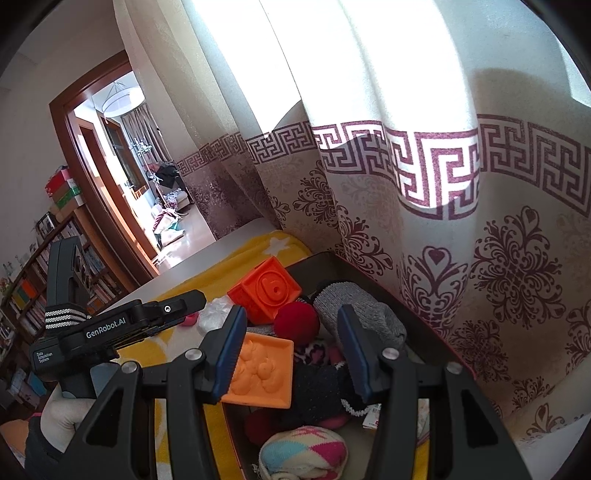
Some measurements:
Please tell me whether point (171,280) or point (467,290) is farther from the camera.

Point (171,280).

Does point (409,257) appear deeper in the image than point (212,420)? (yes/no)

No.

Is point (344,430) farther from the camera than point (378,100), or is it the other way around?

Point (344,430).

Depth of point (368,90) from the viewer?

13.3 centimeters.

Measure the straight-line distance from point (344,430) to point (467,290).

20.4 centimeters.

